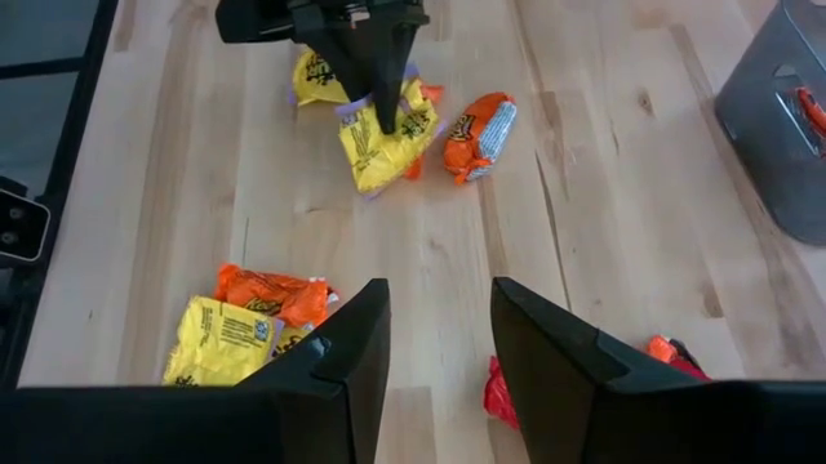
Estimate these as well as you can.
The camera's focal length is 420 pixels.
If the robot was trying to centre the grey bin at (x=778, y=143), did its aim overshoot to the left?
Yes.

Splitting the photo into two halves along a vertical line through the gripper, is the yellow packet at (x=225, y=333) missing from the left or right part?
Right.

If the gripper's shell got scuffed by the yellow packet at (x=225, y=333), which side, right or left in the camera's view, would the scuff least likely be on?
Right.

